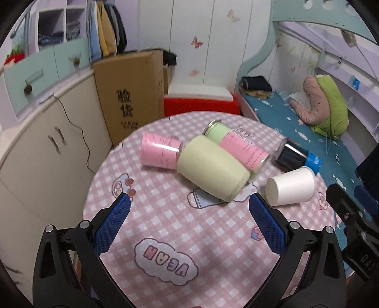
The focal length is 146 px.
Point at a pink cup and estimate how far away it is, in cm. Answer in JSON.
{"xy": [160, 154], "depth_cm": 24.6}
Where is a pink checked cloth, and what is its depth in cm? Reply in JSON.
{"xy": [166, 237], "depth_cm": 19.1}
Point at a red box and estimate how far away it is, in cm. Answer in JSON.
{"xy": [201, 107], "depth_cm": 131.0}
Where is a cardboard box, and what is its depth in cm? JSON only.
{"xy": [130, 95], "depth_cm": 87.2}
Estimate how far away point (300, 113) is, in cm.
111.6
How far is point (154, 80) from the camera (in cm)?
83.4
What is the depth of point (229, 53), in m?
1.247
